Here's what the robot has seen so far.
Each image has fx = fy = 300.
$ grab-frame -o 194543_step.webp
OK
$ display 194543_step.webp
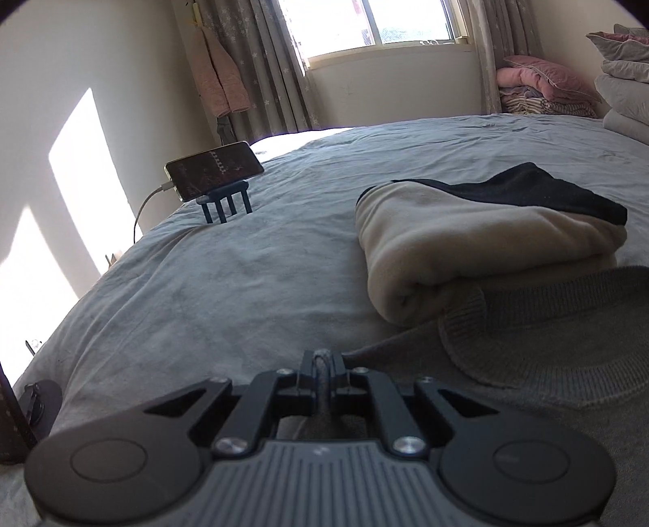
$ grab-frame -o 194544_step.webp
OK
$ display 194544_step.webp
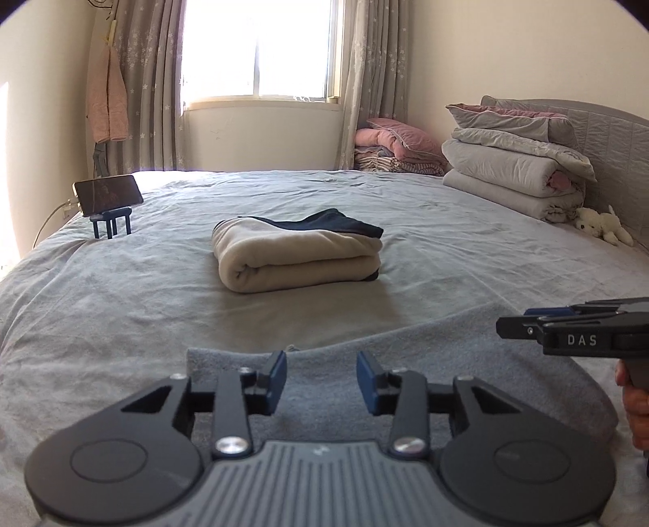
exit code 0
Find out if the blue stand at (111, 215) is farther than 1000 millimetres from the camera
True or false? false
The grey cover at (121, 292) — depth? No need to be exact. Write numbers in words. two hundred ninety-five millimetres
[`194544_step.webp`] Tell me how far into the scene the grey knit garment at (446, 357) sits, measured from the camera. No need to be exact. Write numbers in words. two hundred nineteen millimetres
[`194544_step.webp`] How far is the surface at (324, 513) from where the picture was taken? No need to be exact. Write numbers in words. forty-two millimetres
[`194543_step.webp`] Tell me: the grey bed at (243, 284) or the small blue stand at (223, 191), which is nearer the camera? the grey bed
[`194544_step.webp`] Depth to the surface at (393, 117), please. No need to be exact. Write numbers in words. two thousand three hundred ninety-five millimetres
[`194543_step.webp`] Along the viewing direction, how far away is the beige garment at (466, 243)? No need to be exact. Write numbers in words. one hundred fifty-one millimetres
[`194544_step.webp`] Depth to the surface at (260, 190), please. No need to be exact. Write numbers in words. eight hundred eighty-two millimetres
